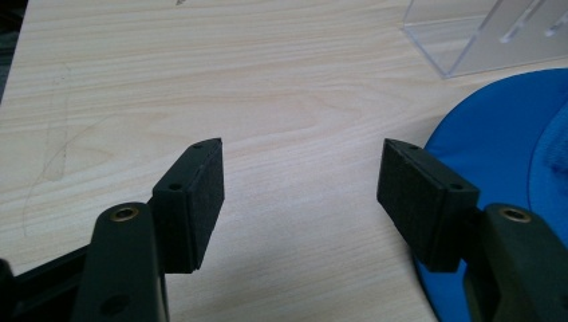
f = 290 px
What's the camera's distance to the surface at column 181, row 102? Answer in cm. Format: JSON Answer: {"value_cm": 17.8}
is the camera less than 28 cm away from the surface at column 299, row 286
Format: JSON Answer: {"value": true}
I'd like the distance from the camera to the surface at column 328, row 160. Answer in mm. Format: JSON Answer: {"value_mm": 164}
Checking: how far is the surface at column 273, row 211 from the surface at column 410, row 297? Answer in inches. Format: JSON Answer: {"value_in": 2.9}
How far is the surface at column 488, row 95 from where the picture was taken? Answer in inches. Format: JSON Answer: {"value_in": 5.4}
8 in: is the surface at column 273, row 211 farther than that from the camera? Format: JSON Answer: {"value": false}
